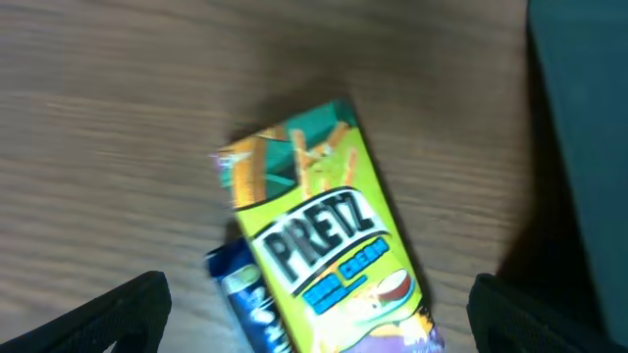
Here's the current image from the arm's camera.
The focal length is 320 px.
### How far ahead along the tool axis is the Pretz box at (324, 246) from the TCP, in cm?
6.4 cm

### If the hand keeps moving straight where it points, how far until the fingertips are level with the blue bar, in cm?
5.6 cm

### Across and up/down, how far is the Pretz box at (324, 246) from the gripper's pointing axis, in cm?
right by 0.5 cm and down by 3.5 cm

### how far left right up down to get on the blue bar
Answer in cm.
left by 3.8 cm and down by 7.1 cm

